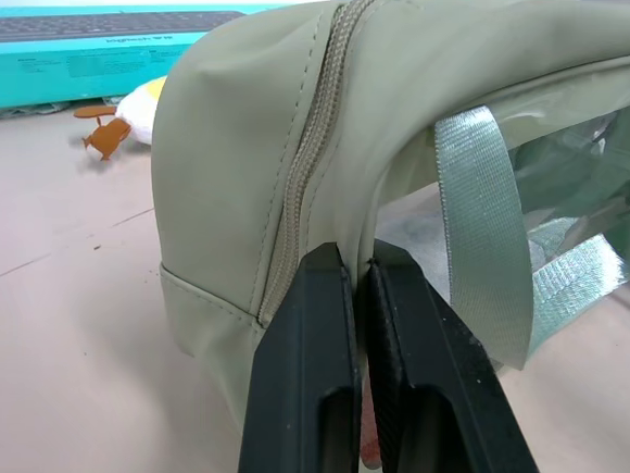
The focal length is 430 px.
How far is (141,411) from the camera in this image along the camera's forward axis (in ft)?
0.593

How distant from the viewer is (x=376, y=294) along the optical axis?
0.077 m

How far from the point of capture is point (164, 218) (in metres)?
0.130

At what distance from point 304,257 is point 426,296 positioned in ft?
0.092

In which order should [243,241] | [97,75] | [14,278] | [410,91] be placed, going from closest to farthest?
[410,91] < [243,241] < [14,278] < [97,75]

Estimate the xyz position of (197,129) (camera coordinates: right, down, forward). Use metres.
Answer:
(-0.032, -0.029, 0.115)

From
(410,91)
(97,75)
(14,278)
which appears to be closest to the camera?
(410,91)

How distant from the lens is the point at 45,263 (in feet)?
0.793

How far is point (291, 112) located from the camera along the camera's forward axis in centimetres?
10.0

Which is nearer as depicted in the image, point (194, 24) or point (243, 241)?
point (243, 241)

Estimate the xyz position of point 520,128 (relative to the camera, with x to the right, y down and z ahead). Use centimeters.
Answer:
(5.1, -2.7, 10.6)

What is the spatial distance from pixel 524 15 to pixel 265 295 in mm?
96

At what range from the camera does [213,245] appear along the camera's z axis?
124 mm

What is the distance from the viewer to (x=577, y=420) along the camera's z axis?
200 millimetres

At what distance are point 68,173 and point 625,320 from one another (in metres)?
0.392

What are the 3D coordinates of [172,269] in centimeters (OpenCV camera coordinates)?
(-4.5, 1.0, 13.6)

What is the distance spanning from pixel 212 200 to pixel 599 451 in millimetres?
200

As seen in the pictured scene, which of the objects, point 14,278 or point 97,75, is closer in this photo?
point 14,278

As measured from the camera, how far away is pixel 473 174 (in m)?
0.097

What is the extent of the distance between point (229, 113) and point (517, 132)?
0.237ft

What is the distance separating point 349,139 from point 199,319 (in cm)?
7.8

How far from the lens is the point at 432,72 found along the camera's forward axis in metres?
0.094

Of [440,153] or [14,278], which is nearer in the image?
[440,153]
